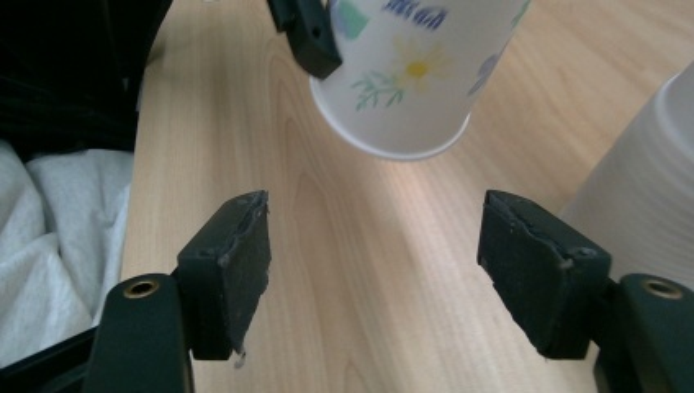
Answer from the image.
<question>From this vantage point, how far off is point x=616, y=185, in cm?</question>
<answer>Approximately 15.8cm.</answer>
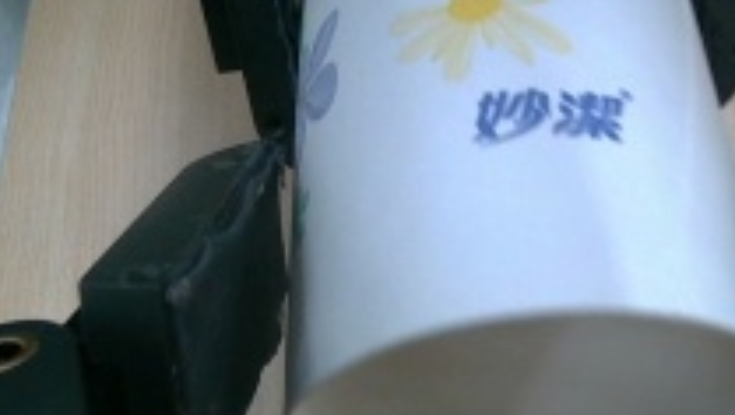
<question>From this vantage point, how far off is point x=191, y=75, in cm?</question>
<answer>Approximately 23.9cm.</answer>
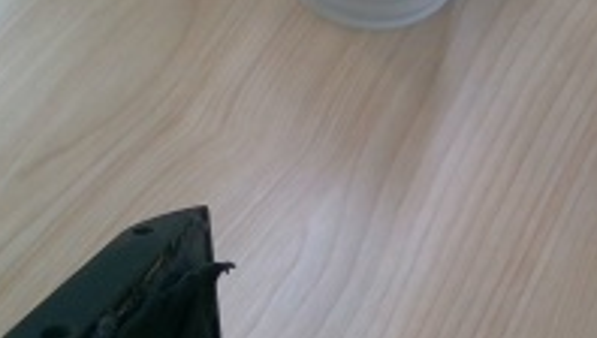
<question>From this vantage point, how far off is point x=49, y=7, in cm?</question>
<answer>Approximately 27.9cm.</answer>
